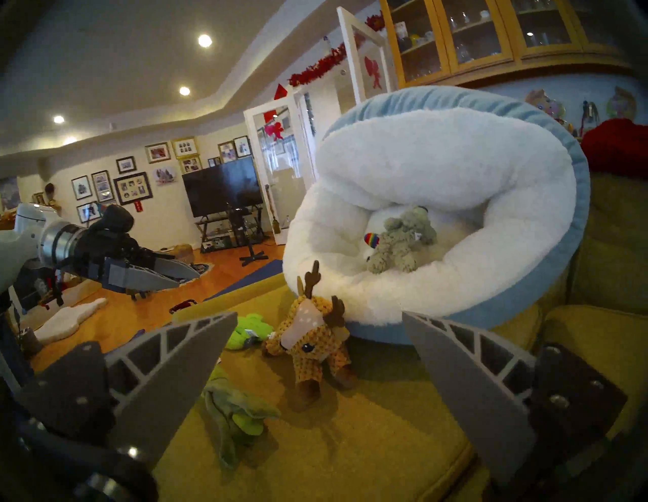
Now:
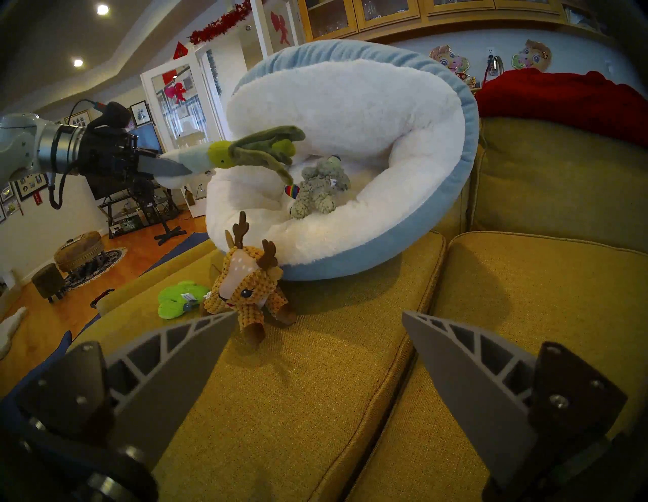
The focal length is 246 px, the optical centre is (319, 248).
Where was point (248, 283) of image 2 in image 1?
[311, 337]
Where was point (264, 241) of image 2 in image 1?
[334, 297]
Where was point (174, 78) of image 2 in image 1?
[274, 117]
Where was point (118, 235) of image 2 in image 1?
[208, 251]
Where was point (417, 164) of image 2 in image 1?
[520, 228]
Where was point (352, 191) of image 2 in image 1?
[438, 248]
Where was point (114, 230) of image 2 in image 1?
[205, 246]
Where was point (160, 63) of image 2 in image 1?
[262, 102]
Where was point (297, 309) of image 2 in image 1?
[359, 372]
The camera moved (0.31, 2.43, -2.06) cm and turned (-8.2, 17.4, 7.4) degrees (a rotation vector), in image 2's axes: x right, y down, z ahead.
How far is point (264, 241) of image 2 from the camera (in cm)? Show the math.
In image 1: (334, 297)
Lens distortion: small
With the camera's turn undone = (334, 297) rotated by (8.2, -17.4, -7.4) degrees = (263, 264)
Shift in y = 264 - 241 = 23 px
Pixels from centre = 264 - 248 = 16 px
Depth = (focal length * move down - pixels from centre * move ahead) / shift = (246 * 2.43 - 16 * (-2.06)) / 23 = (597.78 - (-32.96)) / 23 = 630.74 / 23 = 27.4 cm
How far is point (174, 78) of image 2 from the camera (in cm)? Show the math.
In image 1: (274, 117)
Lens distortion: too large to triangulate
Depth ~ 274.2 cm
